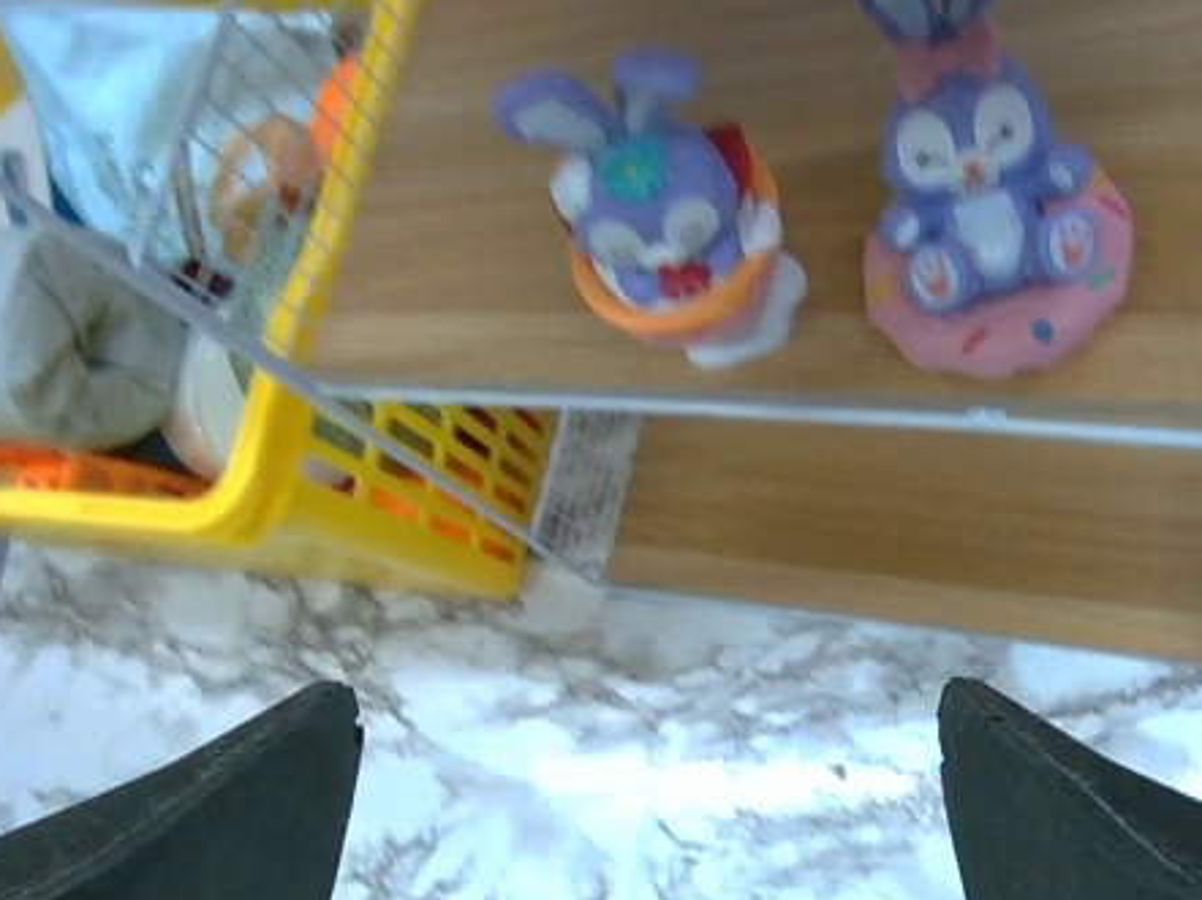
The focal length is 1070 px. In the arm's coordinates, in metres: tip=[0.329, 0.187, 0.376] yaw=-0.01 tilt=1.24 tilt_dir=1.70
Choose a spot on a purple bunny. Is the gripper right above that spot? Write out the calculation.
Purple bunny: pixel (645, 191)
Going straight down, the gripper lands at: (975, 863)
Gap right in the picture ≈ -0.014 m
Gap up in the picture ≈ 0.114 m
Picture right, in the arm's axes = (cos(yaw), sin(yaw)) = (cos(-0.01), sin(-0.01)) = (1.000, -0.010)
Picture up, in the arm's axes = (-sin(yaw), cos(yaw)) = (0.010, 1.000)
Move = gap right × picture right + gap up × picture up = -0.014 × (1.000, -0.010) + 0.114 × (0.010, 1.000) = (-0.013, 0.114) m
New position = tip + move = (0.329, 0.187) + (-0.013, 0.114) = (0.316, 0.301) m
Distance to move = √((-0.013)² + 0.114²) = 0.115 m
Lined up (within 0.02 m)? 0.115 ≥ 0.02, so no
